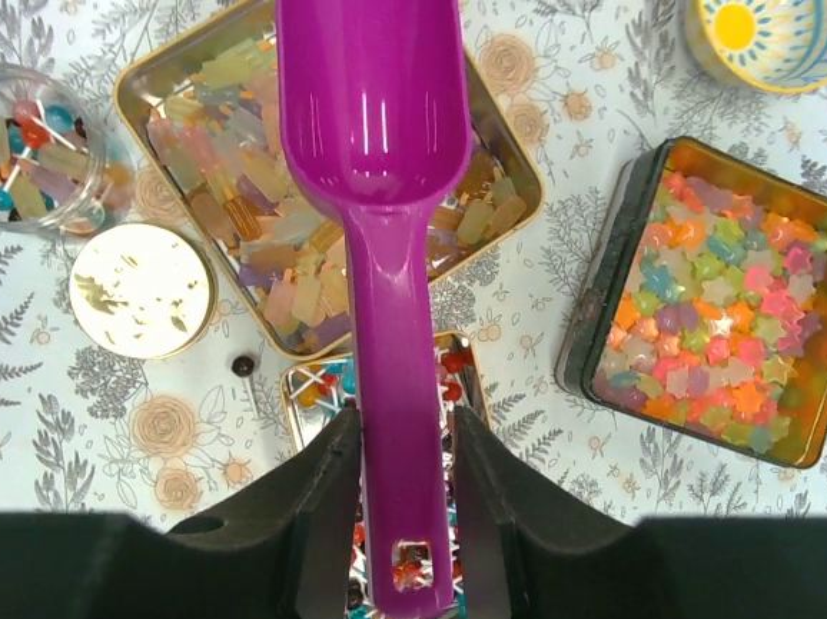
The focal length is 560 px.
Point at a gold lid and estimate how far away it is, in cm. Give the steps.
Location: (140, 285)
Edges: (90, 240), (191, 340)
Span in pixels = sqrt((191 - 90)**2 + (340 - 240)**2) = 142 px
Actual span ~ 8.4 cm
Distance from the camera = focal length * actual span / span in pixels = 560 * 8.4 / 142 = 33.1 cm
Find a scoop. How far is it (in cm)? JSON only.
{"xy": [372, 79], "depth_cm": 17.9}
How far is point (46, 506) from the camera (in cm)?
35.1
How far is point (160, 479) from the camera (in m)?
0.359
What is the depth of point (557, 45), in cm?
37.7
